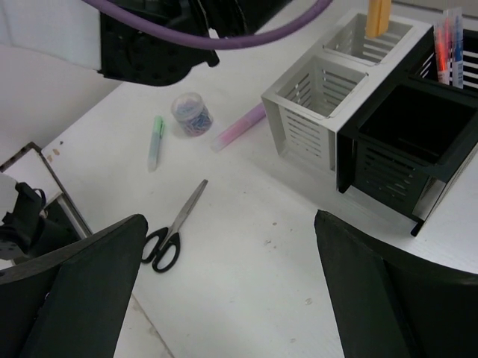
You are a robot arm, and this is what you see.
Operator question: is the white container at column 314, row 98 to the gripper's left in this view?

No.

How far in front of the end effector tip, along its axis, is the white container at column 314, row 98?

The white container at column 314, row 98: 27.6cm.

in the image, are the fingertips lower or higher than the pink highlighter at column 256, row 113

In the image, the fingertips appear lower than the pink highlighter at column 256, row 113.

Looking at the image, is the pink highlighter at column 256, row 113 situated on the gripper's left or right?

Right, as far as I can tell.

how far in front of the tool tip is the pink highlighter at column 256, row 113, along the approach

Around 32.7cm forward.

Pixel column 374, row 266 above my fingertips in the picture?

No.

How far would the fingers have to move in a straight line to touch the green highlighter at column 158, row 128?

The green highlighter at column 158, row 128 is 44.8cm away.

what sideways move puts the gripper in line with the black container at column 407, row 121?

Estimate: 19.7cm to the right.

